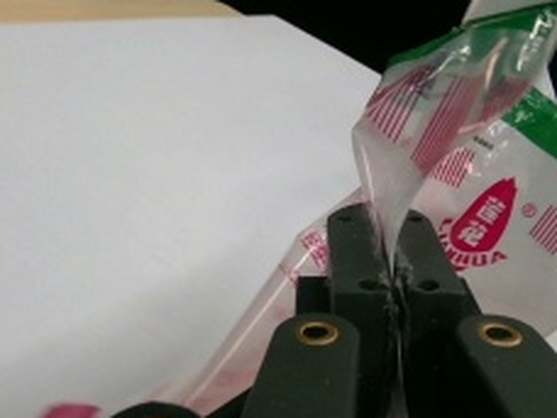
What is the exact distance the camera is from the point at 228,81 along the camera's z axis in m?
0.471

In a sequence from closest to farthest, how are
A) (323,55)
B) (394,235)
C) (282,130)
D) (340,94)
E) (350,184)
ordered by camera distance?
(394,235)
(350,184)
(282,130)
(340,94)
(323,55)

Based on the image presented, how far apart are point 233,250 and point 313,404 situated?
0.236 m

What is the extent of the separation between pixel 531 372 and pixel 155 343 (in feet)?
0.614

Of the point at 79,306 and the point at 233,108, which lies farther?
the point at 233,108

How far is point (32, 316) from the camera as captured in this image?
0.220 m

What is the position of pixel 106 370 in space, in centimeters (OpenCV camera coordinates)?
(-6.6, 6.2, 20.9)

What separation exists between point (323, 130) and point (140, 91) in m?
0.152

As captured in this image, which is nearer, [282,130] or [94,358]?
[94,358]

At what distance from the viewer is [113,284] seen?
9.68 inches

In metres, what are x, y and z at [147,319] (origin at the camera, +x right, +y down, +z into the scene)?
(-0.056, 0.048, 0.236)

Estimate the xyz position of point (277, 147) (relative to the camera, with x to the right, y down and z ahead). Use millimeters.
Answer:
(0, -46, 405)

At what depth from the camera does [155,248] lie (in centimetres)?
27.4

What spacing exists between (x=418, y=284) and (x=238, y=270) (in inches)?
7.99

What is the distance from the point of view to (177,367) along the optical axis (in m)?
0.219

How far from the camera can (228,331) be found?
0.244 metres

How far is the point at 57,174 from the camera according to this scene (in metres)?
0.296

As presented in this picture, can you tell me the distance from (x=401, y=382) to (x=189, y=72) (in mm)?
418

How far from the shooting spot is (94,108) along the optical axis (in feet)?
1.191

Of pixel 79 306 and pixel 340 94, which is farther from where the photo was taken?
pixel 340 94

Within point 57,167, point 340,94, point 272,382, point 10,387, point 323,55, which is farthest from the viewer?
point 323,55

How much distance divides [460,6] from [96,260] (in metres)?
1.207

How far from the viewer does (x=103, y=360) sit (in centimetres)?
21.3
